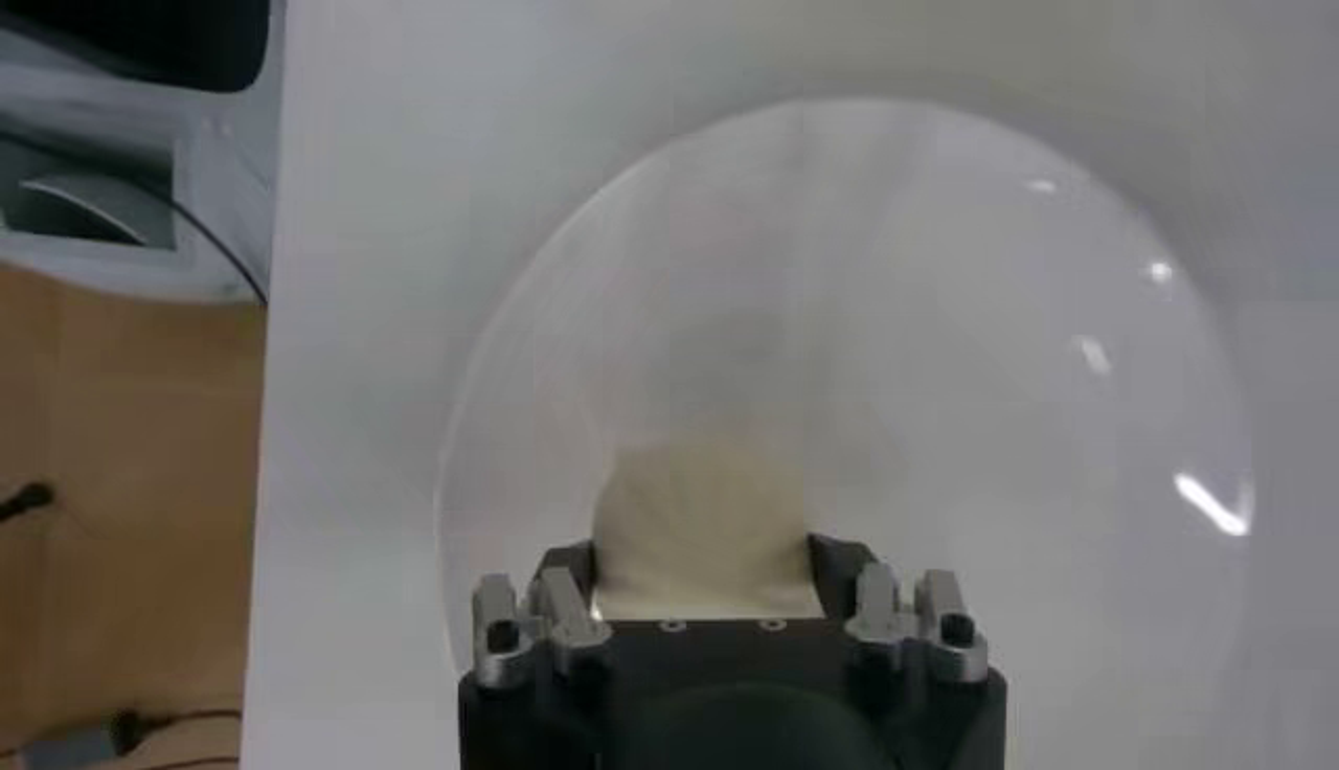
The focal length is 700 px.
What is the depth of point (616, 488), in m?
0.235
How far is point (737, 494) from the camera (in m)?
0.233
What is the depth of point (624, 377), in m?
0.261
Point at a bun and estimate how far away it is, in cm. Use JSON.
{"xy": [701, 524], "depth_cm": 23.1}
